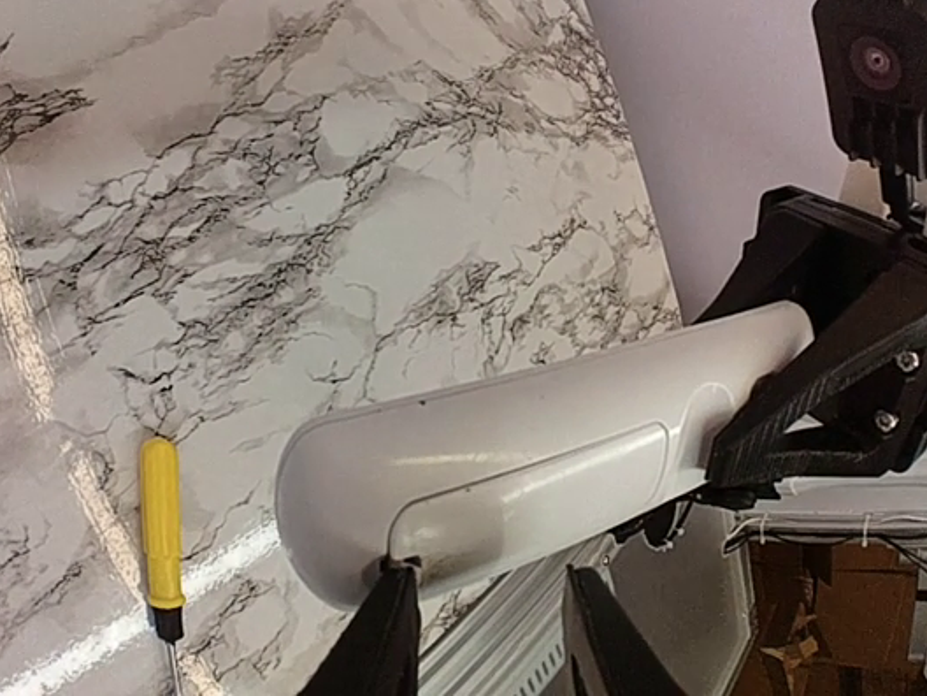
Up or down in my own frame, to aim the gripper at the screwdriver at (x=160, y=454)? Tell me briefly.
Move the gripper down.
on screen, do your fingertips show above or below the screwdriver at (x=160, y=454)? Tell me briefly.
In the picture, the fingertips are below the screwdriver at (x=160, y=454).
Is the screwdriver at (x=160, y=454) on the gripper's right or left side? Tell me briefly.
Measured against the claw, the screwdriver at (x=160, y=454) lies left.
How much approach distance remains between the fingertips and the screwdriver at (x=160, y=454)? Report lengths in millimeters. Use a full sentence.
To be level with the screwdriver at (x=160, y=454), the gripper must still advance 123 millimeters.
